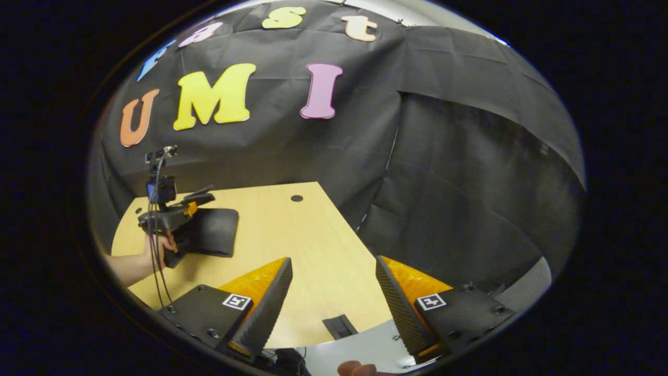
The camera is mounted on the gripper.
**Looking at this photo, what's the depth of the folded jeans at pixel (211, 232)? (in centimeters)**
40.5 cm

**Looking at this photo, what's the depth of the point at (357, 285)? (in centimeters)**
35.6 cm

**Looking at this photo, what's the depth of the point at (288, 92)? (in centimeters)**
53.4 cm

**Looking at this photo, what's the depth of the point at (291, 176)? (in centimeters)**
79.0 cm

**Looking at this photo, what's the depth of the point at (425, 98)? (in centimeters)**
59.8 cm

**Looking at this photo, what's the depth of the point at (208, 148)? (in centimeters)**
51.2 cm

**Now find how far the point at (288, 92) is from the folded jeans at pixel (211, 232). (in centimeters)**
64.4 cm

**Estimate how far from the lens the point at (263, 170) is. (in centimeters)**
70.5 cm

